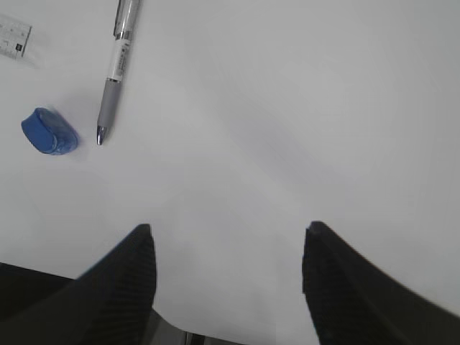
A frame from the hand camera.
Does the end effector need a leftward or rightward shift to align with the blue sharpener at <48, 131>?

Left

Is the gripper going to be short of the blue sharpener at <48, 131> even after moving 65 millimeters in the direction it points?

Yes

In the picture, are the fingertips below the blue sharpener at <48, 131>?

Yes

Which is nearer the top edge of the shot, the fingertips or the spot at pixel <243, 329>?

The fingertips

